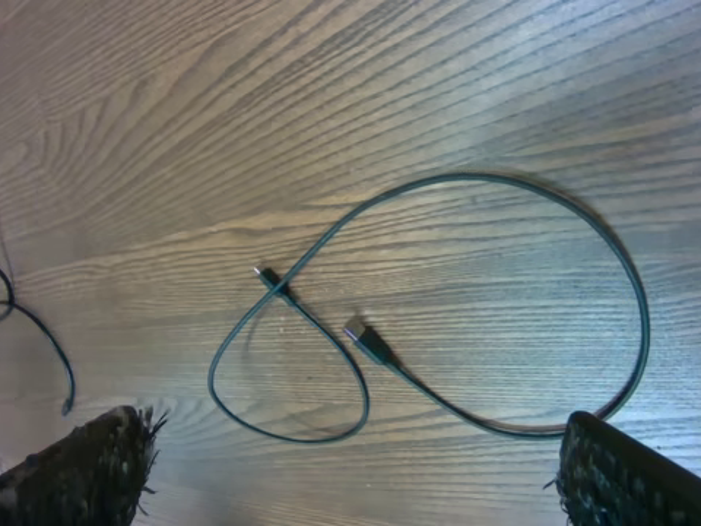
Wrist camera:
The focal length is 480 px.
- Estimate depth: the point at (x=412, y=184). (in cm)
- Around 28.6 cm.
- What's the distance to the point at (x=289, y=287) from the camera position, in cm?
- Its depth is about 36.1 cm.
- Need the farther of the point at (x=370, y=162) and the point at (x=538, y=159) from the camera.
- I think the point at (x=370, y=162).
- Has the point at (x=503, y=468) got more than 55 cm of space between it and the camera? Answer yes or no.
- no
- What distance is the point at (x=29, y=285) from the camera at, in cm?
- It's roughly 54.2 cm from the lens.
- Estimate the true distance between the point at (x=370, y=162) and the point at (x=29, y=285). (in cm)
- About 45.9 cm apart.
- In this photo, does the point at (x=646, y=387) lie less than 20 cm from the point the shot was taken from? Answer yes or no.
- no
